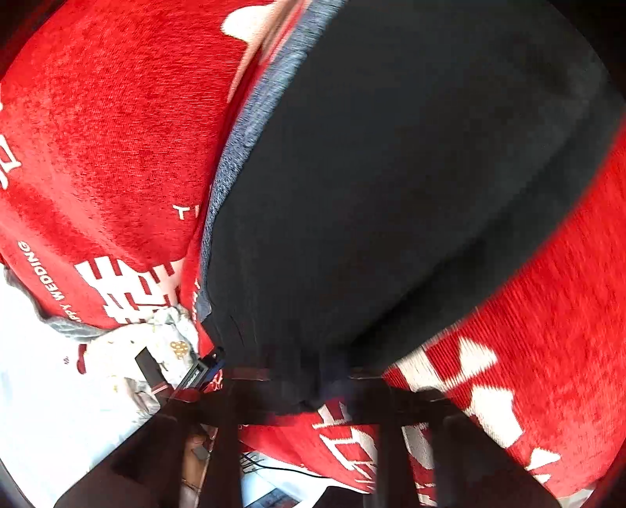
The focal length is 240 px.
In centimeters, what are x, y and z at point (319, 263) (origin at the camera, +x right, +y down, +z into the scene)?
(0.5, -0.1, 11.1)

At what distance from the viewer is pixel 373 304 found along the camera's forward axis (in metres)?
0.10

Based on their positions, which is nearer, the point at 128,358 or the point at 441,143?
the point at 441,143

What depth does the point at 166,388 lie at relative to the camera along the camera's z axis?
23.5 centimetres

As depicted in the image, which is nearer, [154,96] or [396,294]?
[396,294]

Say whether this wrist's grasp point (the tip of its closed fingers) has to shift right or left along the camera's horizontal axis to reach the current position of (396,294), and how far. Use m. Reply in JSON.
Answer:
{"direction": "right", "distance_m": 0.035}

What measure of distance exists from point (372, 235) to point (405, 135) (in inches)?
1.59

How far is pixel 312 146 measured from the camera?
0.10 metres

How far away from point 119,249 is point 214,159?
0.23m

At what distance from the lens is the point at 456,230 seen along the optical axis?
0.07m

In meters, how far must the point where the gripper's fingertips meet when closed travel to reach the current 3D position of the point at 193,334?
0.51

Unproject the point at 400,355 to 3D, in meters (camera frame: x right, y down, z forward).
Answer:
(0.043, 0.042, 0.101)

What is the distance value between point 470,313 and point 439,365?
0.03m

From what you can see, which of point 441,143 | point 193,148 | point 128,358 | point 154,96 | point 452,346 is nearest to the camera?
point 441,143

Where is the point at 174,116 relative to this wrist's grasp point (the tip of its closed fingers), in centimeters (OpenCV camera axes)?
(-12.2, -17.3, 3.4)

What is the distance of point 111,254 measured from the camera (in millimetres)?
323

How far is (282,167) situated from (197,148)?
157 mm

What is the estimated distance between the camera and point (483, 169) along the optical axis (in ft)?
0.18

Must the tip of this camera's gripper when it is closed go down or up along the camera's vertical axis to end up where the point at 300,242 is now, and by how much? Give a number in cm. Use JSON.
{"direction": "up", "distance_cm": 4.8}

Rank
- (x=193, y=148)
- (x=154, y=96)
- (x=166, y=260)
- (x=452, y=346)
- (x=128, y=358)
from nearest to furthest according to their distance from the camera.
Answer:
(x=452, y=346) < (x=154, y=96) < (x=193, y=148) < (x=166, y=260) < (x=128, y=358)

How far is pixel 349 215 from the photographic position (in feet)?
0.31

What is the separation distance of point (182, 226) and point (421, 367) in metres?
0.34

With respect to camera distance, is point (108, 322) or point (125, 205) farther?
point (108, 322)

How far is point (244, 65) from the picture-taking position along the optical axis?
143 millimetres

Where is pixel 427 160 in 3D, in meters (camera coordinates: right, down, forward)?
(0.040, -0.035, 0.068)

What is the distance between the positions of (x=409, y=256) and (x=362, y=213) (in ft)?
0.08

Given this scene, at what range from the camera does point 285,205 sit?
0.373 ft
